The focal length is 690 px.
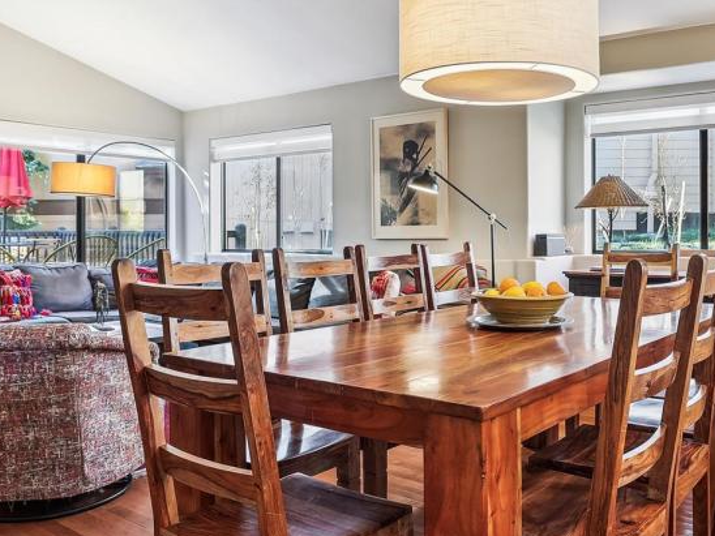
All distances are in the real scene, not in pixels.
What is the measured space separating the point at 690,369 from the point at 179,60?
602 cm

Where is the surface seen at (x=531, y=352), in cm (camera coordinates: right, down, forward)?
(46, 22, 174)

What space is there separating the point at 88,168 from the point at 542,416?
5.03 meters

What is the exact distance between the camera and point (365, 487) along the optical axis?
237 centimetres

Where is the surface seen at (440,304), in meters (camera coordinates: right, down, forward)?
(0.39, 0.16, 3.05)

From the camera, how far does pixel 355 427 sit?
1.47 meters

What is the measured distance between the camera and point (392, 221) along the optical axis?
5.94 meters

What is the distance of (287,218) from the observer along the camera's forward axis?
713 centimetres

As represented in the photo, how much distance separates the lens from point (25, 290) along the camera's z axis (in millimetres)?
5956

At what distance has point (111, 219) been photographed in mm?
7829

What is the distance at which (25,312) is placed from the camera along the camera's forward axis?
5.85 meters

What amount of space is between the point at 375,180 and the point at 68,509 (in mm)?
3691

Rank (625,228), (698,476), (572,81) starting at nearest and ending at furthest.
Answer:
(698,476)
(572,81)
(625,228)

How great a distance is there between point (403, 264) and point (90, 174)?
3704 millimetres

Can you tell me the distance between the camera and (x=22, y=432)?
291cm

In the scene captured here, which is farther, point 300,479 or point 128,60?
point 128,60

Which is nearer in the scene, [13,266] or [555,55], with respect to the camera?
[555,55]

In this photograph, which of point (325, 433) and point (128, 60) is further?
point (128, 60)

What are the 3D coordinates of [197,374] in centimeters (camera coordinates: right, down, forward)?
(-35, 25, 174)

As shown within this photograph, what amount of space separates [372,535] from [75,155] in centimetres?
674

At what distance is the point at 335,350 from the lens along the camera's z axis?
1.90 meters

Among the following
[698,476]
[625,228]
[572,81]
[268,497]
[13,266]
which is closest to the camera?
[268,497]

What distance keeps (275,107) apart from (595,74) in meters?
5.29
